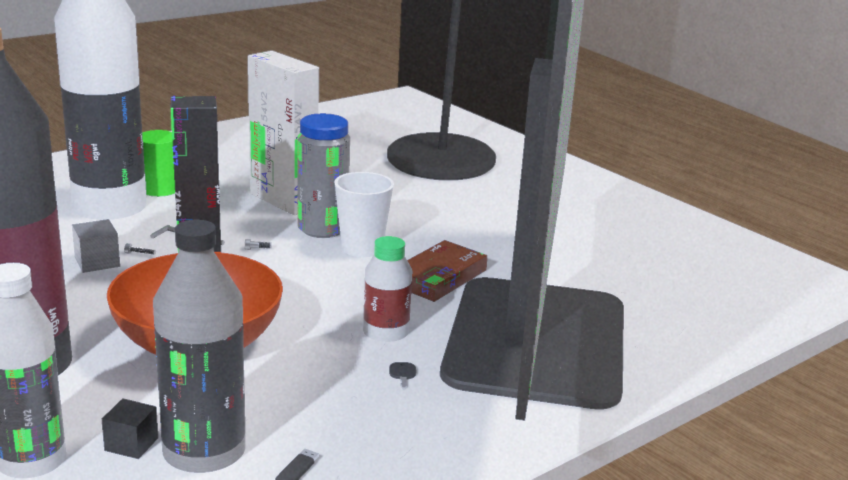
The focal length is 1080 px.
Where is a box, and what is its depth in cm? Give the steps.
Position in the image: (278, 124)
Endpoints: (283, 55), (283, 209)
Apparent span = 209 - 55 = 154 px
Physical span ≈ 18.8 cm
Depth = focal length · physical span / apparent span = 1080 · 18.8 / 154 = 131.8 cm
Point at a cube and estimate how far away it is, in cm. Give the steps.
Position in the image: (130, 428)
Endpoints: (101, 421), (158, 435)
Apparent span = √((158 - 101)² + (435 - 421)²) = 59 px
Physical span ≈ 4.8 cm
Depth = focal length · physical span / apparent span = 1080 · 4.8 / 59 = 87.9 cm
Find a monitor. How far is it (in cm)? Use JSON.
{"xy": [569, 313], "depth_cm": 111.4}
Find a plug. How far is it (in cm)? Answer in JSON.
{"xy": [298, 465], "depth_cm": 86.5}
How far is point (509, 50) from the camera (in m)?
2.879
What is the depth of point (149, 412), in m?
0.878
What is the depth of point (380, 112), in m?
1.701
